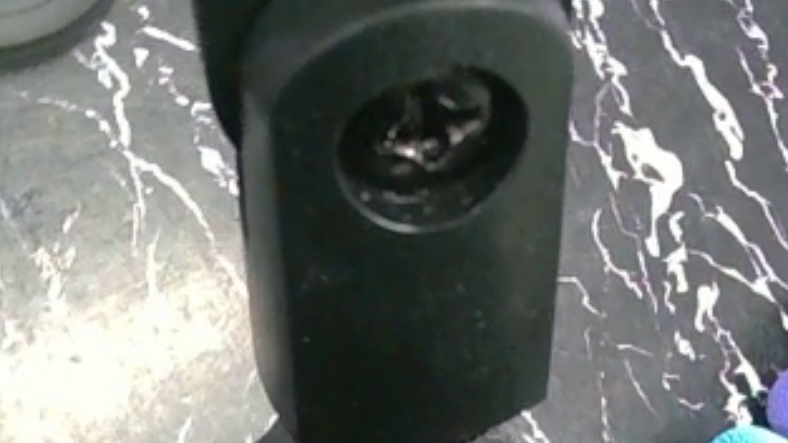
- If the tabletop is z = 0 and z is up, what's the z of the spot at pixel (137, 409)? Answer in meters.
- 0.000 metres
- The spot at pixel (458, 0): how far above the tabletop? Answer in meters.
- 0.272 metres
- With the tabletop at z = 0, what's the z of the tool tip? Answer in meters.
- 0.180 metres
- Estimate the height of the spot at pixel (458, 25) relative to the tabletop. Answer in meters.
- 0.271 metres
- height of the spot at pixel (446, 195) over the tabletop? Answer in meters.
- 0.262 metres
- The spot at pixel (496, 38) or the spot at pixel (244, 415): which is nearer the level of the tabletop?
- The spot at pixel (244, 415)
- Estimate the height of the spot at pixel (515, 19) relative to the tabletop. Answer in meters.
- 0.272 metres
